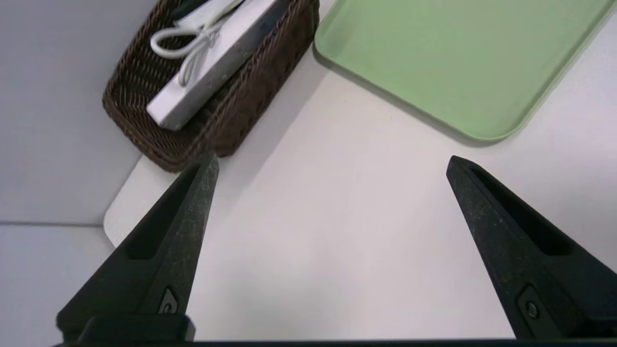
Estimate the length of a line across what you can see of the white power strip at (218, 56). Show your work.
Real size ≈ 4.6 cm
Edges: (209, 48), (234, 72)
Apparent size = √((234 - 209)² + (72 - 48)²) = 35 px
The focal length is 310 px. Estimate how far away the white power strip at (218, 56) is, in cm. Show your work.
Distance from the camera = focal length × real size / apparent size = 310 × 4.6 / 35 = 40.7 cm
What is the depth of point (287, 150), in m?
0.40
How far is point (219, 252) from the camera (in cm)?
41.6
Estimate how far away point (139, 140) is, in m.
0.37
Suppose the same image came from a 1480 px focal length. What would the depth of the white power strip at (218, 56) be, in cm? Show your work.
Distance from the camera = focal length × real size / apparent size = 1480 × 4.6 / 35 = 194.5 cm
